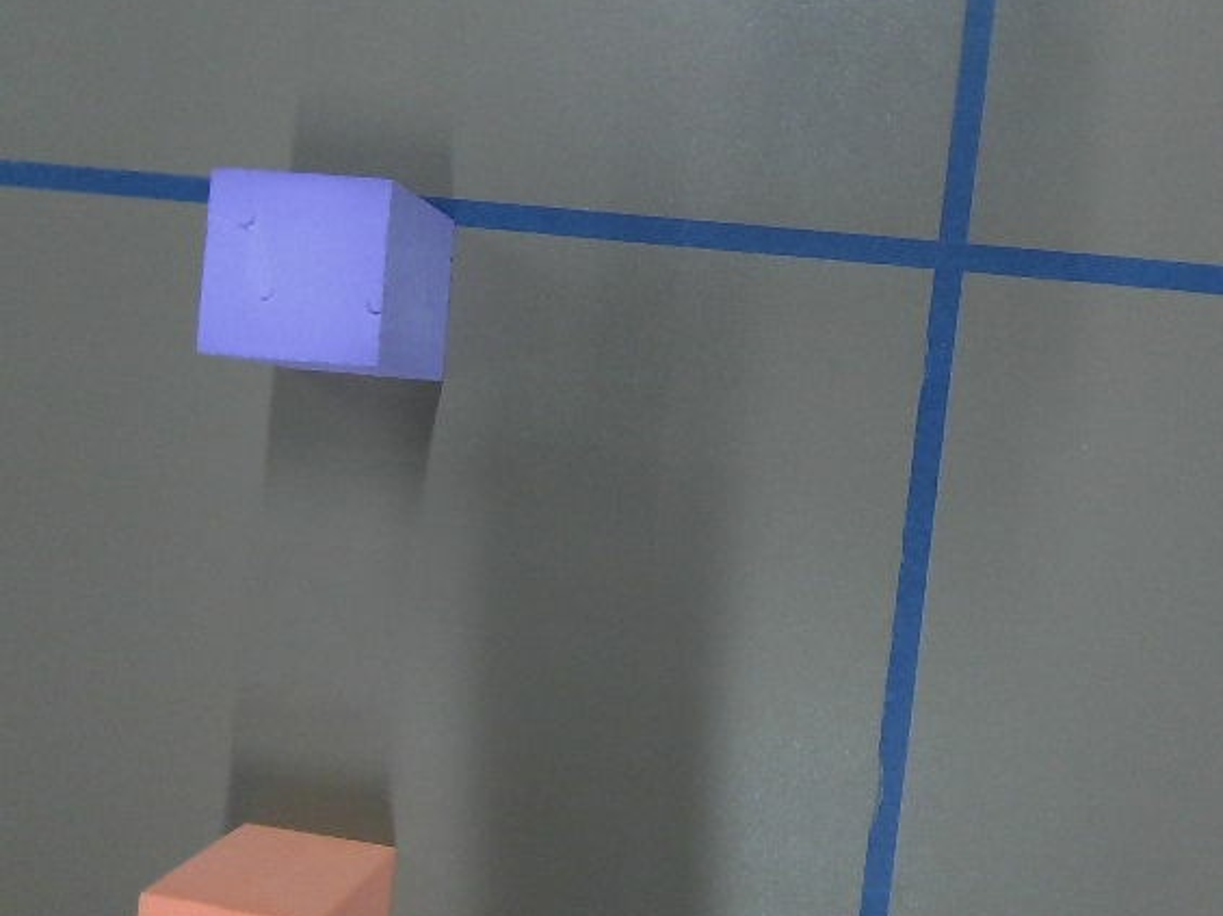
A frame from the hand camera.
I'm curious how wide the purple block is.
0.082 metres
